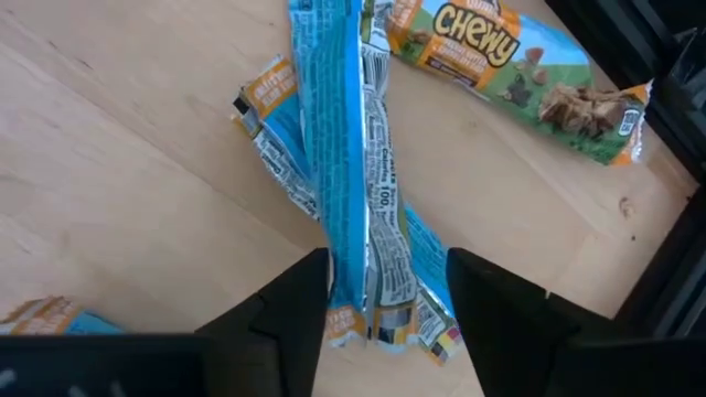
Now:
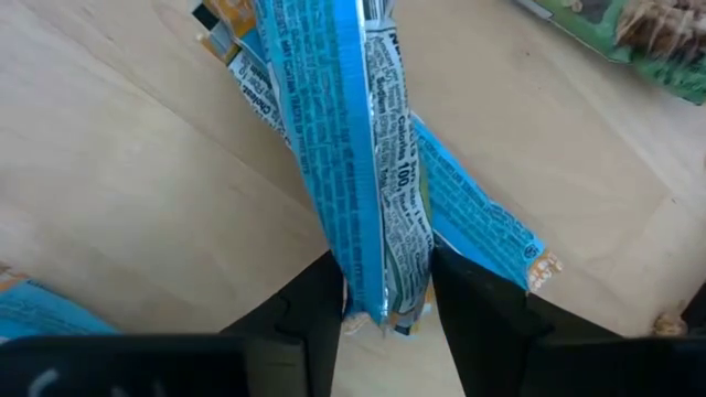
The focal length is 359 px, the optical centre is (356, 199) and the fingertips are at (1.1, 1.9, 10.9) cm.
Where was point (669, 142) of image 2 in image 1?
[589, 191]
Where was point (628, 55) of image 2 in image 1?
[550, 129]
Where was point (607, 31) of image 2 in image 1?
[531, 113]
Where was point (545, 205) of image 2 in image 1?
[493, 243]
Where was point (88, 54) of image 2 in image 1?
[137, 136]
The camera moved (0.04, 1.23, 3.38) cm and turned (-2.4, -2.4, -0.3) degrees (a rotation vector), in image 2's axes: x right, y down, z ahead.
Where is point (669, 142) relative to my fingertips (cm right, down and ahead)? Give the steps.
Match in image 1: (589, 191)
Lens distortion: small
Without the rotation = (589, 191) rotated by (2.4, 2.4, 0.3) degrees = (612, 177)
Shift in x = 612 - 669 = -57 px
Pixels from centre = 612 - 356 = 256 px
Depth = (focal length * move right - pixels from centre * move ahead) / shift = (359 * 0.04 - 256 * 3.38) / (-57) = (14.36 - 865.28) / (-57) = -850.92 / (-57) = 14.9 cm
Right of the camera = (x - centre x) * depth / focal length = (669 - 356) * 14.9 / 359 = 13.0 cm
Down from the camera = (y - centre y) * depth / focal length = (142 - 199) * 14.9 / 359 = -2.4 cm
From the fingertips = (right, down, depth) - fingertips = (13.0, -2.4, 14.9) - (1.1, 1.9, 10.9) = (11.9, -4.3, 4.0) cm
Between the fingers? no
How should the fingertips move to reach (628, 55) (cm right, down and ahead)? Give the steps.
Match in image 1: (550, 129)
Lens distortion: small
Without the rotation = (550, 129) rotated by (2.4, 2.4, 0.3) degrees = (572, 112)
Shift in y = 112 - 55 = 57 px
Pixels from centre = 112 - 199 = -87 px
Depth = (focal length * move down - pixels from centre * move ahead) / shift = (359 * 1.23 - (-87) * 3.38) / 57 = (441.57 - (-294.06)) / 57 = 735.63 / 57 = 12.9 cm
Right of the camera = (x - centre x) * depth / focal length = (628 - 356) * 12.9 / 359 = 9.8 cm
Down from the camera = (y - centre y) * depth / focal length = (55 - 199) * 12.9 / 359 = -5.2 cm
From the fingertips = (right, down, depth) - fingertips = (9.8, -5.2, 12.9) - (1.1, 1.9, 10.9) = (8.7, -7.1, 2.0) cm
Between the fingers? no
